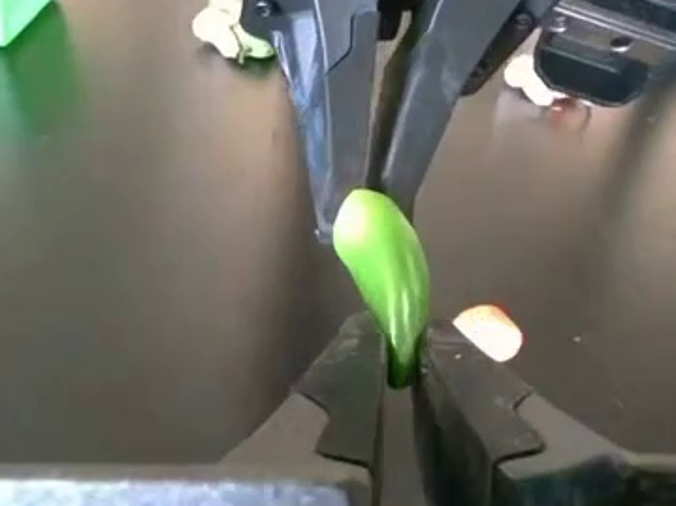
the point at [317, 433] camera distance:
6.4 centimeters
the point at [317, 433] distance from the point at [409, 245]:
5.0 centimeters
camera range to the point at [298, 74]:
16.1 centimeters
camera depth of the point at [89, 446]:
20.1 centimeters
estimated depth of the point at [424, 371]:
8.5 centimeters
